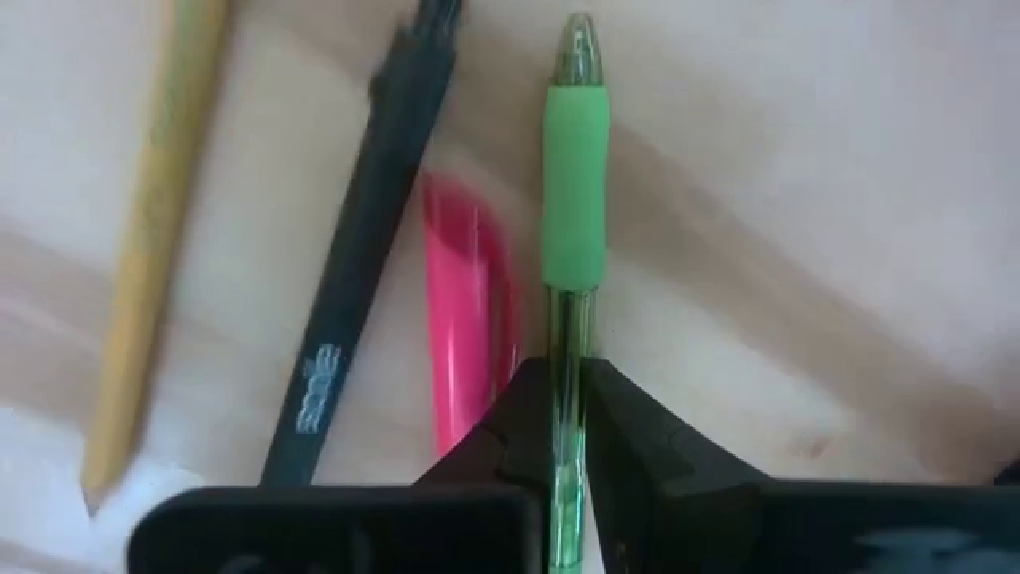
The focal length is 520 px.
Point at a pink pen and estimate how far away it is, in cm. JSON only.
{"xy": [469, 278], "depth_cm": 9.5}
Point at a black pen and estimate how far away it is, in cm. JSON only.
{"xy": [411, 77], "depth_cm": 8.7}
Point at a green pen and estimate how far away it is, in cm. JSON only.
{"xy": [579, 96], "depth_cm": 8.7}
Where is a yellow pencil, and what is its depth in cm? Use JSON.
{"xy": [185, 80], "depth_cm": 8.6}
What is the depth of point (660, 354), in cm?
11.5
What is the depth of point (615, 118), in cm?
9.5
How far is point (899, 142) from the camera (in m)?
0.102
